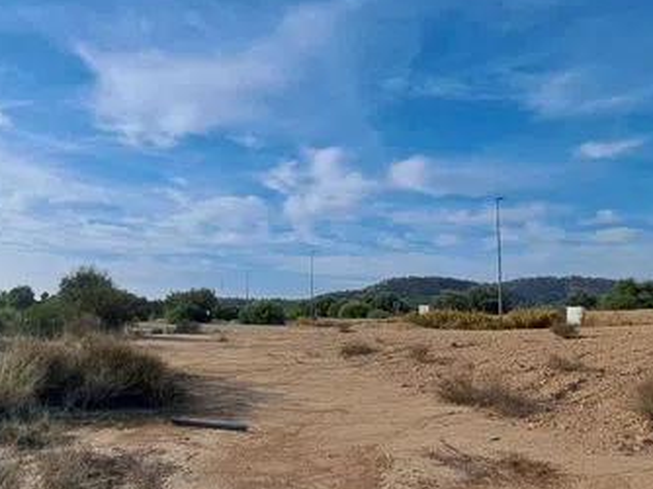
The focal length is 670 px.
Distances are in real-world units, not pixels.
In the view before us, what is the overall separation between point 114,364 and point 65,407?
1.40 m

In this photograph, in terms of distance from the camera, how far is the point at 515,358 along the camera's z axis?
16199 mm

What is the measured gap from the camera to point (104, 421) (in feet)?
34.5

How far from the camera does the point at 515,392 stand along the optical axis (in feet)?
41.2

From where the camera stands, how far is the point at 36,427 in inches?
349

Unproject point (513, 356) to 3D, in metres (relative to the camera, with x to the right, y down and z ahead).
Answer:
(4.31, 2.68, 16.59)

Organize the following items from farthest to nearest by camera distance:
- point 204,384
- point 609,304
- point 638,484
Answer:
point 609,304 > point 204,384 > point 638,484

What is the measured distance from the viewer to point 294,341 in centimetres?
2670

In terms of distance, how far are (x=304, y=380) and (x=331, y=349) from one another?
741 cm

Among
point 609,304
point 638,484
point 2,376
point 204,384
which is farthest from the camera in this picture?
point 609,304

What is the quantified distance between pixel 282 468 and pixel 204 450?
1.30 metres

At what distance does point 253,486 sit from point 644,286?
189 feet

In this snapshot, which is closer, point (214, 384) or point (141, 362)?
point (141, 362)

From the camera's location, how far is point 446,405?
12.0 m

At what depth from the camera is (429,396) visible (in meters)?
13.0

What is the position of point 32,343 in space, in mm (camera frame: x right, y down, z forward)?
(-5780, 1959, 12506)

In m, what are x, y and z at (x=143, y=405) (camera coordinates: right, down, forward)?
(-3.35, 2.97, 11.90)

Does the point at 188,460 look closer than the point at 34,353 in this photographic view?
Yes

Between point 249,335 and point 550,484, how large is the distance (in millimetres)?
25320

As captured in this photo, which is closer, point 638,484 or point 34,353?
point 638,484

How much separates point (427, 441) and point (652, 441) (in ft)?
9.07

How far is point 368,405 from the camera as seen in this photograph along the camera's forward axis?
12137 millimetres

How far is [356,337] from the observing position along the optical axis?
26136 millimetres
